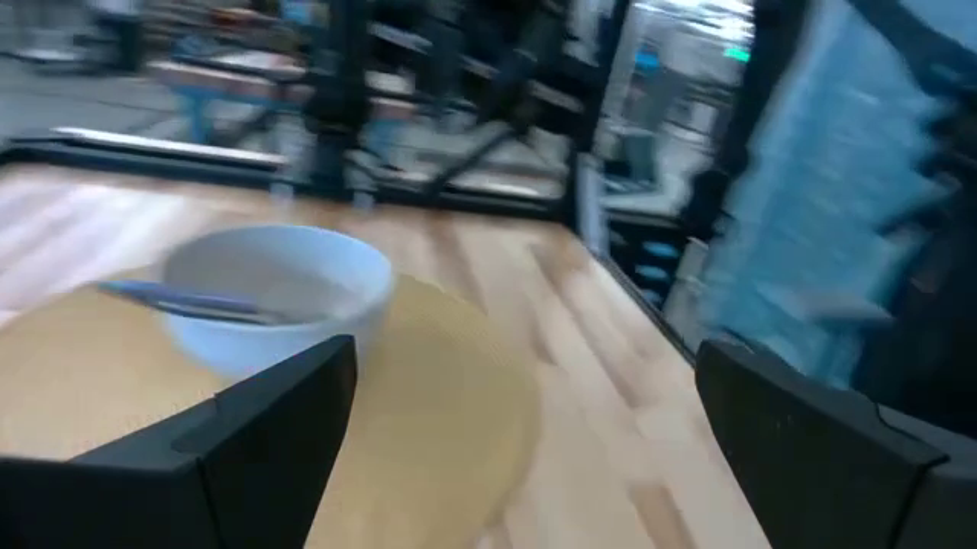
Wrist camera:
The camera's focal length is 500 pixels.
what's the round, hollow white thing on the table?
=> a bowl
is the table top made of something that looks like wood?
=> yes, it looks like wood
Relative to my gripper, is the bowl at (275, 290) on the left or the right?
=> Left.
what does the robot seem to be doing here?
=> it seems to be handling tableware, maybe putting a utensil in a bowl or taking it out.
